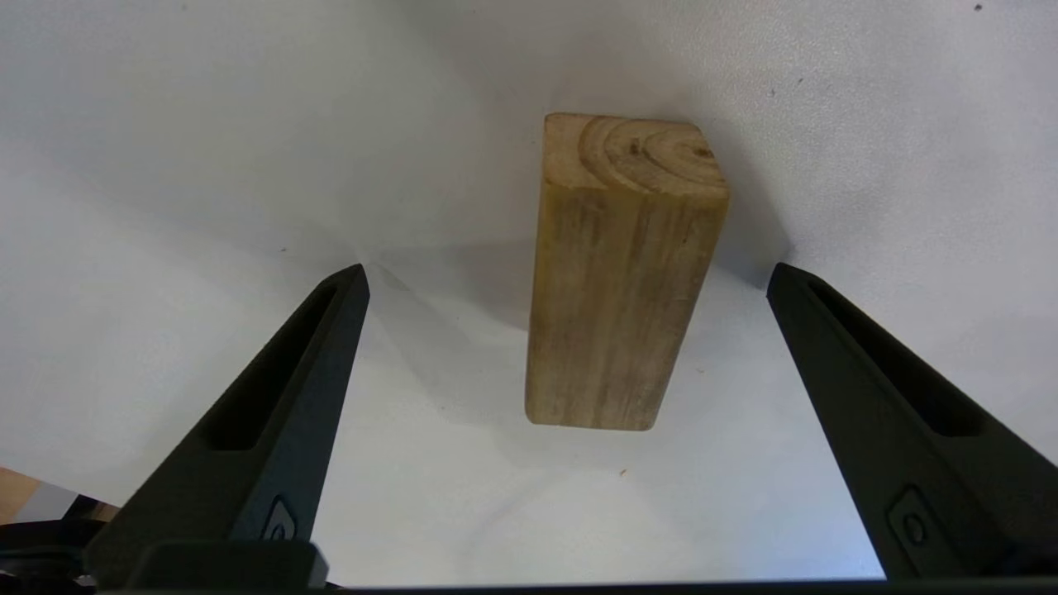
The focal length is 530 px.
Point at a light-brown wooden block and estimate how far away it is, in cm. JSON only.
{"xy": [619, 273], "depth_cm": 9.0}
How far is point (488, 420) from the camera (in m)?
0.166
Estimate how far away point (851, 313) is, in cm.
9.9
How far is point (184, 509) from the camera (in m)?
0.066
